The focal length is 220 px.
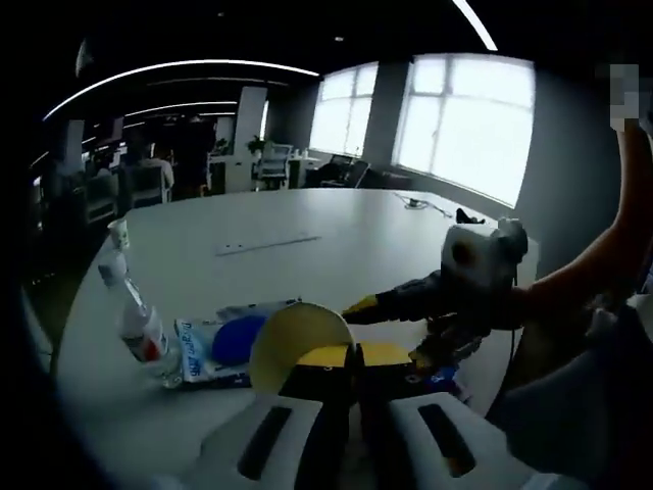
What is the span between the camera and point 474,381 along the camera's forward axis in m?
0.25

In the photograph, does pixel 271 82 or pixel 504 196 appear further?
pixel 271 82

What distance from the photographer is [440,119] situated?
6.999ft

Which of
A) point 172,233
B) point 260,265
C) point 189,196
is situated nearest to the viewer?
point 260,265

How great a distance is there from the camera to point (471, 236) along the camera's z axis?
0.17m

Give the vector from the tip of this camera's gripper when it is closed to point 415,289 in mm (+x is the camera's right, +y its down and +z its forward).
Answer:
(77, -9, 101)

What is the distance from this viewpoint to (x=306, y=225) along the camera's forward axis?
697 mm

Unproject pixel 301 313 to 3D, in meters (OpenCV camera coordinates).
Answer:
(-0.029, 0.040, 0.132)

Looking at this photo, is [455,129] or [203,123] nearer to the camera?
[203,123]

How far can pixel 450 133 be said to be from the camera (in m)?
2.09

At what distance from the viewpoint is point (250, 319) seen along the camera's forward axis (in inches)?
11.65

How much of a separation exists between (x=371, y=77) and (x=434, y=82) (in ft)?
3.98

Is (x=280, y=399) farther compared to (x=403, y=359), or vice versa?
(x=403, y=359)

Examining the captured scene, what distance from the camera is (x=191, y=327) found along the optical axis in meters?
0.24

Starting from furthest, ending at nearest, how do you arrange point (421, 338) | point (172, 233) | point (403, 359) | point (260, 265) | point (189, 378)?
point (172, 233) → point (260, 265) → point (421, 338) → point (189, 378) → point (403, 359)

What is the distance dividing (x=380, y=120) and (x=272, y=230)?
293.2cm

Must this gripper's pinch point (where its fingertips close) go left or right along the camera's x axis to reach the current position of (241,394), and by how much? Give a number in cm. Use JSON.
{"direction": "left", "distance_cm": 12.7}

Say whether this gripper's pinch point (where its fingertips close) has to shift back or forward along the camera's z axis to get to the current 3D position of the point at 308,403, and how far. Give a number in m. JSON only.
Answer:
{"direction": "back", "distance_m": 0.066}

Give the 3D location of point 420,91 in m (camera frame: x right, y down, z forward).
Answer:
(0.991, -2.165, 2.203)

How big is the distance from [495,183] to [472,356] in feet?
7.38

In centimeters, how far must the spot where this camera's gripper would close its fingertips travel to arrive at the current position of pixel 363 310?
10.0

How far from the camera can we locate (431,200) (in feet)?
4.96

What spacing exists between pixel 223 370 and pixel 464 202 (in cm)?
246.9

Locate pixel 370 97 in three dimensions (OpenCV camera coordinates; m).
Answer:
(0.377, -2.492, 2.836)

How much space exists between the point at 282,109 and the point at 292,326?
628.6 centimetres

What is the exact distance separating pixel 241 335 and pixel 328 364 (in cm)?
24.0

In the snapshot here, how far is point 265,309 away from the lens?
1.052 feet
